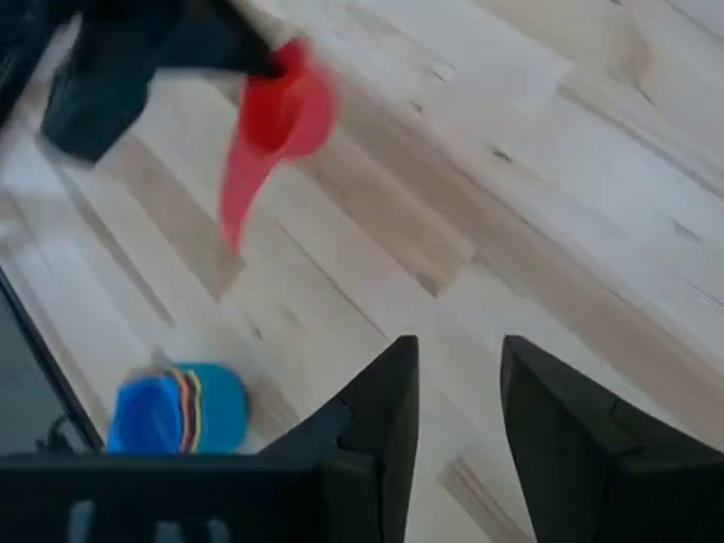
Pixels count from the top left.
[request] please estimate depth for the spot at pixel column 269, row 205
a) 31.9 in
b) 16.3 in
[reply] b) 16.3 in
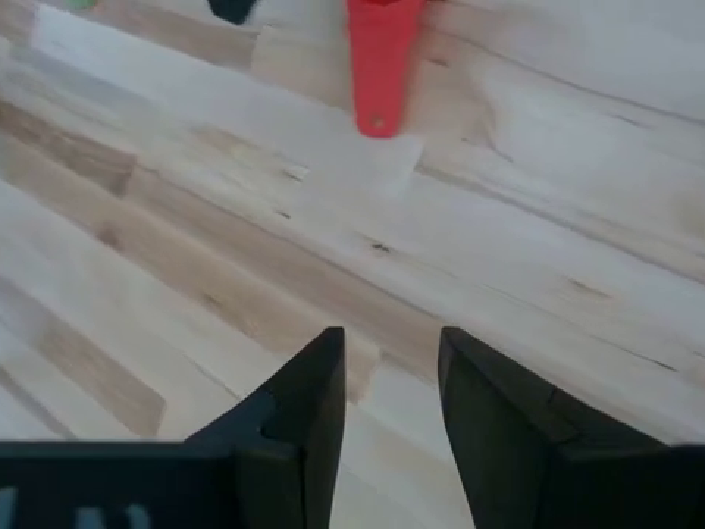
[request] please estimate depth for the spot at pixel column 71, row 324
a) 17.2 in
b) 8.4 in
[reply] a) 17.2 in
